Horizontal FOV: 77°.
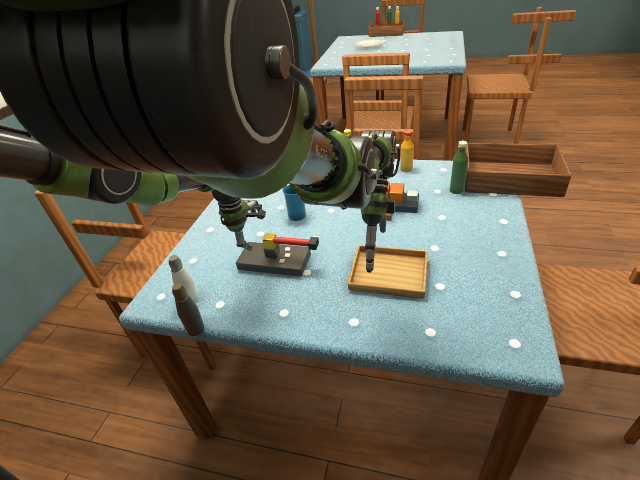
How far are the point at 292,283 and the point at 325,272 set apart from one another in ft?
0.357

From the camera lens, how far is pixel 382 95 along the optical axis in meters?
4.353

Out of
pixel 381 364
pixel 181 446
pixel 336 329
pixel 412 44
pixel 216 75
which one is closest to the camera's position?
pixel 216 75

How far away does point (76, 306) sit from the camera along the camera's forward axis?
7.683 ft

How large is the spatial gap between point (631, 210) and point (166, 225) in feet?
10.151

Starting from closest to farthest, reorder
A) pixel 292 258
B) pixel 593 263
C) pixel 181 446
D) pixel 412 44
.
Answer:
pixel 292 258 → pixel 181 446 → pixel 593 263 → pixel 412 44

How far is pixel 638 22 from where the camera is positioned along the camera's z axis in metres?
4.656

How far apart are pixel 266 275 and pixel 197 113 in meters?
1.125

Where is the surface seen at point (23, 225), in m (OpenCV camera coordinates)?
(-1.564, -0.076, 2.127)

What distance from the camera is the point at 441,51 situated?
3008 mm

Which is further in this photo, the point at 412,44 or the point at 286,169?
the point at 412,44

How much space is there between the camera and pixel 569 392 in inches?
65.52

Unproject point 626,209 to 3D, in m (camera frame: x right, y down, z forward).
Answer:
(1.942, -0.193, 2.555)

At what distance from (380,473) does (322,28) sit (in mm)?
5514

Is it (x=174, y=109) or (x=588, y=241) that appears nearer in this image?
(x=174, y=109)

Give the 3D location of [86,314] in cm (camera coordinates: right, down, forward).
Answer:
(-132.2, 42.2, 228.3)

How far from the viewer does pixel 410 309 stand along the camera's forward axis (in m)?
1.109

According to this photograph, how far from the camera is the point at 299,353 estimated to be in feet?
3.502

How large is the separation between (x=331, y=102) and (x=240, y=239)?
3.763m

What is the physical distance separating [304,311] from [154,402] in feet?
3.617

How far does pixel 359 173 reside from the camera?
507 millimetres

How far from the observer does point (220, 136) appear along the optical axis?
0.175 metres

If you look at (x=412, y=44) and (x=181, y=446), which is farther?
(x=412, y=44)
